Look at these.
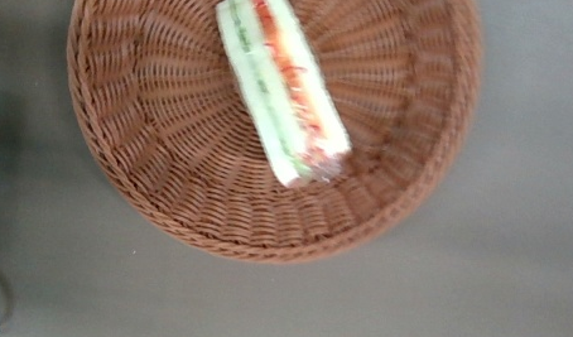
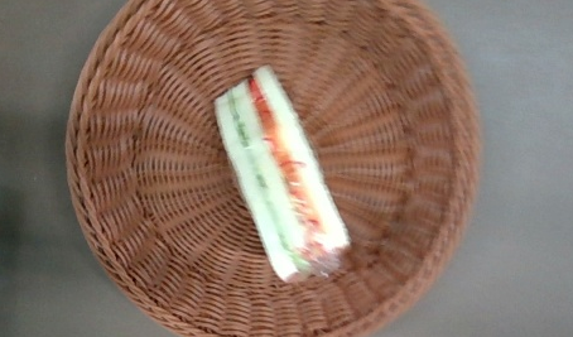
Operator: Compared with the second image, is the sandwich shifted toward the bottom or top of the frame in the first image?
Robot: top
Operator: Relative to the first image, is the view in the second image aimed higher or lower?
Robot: higher
